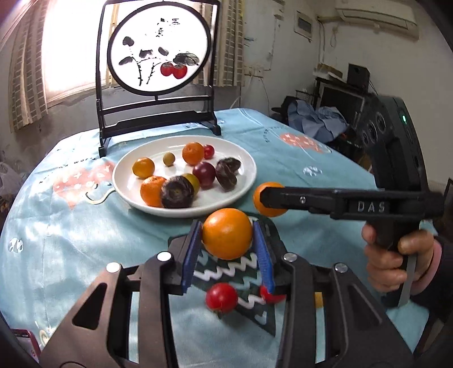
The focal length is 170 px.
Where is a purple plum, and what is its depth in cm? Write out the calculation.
Pixel: (204, 173)
Opposite edges: (199, 163), (211, 184)
Size in pixels = sqrt((211 - 199)^2 + (184 - 163)^2) = 24 px
Real size ≈ 3.8 cm
Distance = focal length * real size / size in pixels = 170 * 3.8 / 24 = 26.9 cm
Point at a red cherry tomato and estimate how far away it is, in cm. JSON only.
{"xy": [209, 151], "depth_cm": 35.8}
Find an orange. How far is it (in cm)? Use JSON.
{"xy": [227, 233], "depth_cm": 11.0}
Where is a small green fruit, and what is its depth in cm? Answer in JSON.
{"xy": [168, 158], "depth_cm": 32.5}
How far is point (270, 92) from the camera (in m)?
1.315
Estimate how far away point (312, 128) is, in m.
1.018
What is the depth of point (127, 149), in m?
0.390
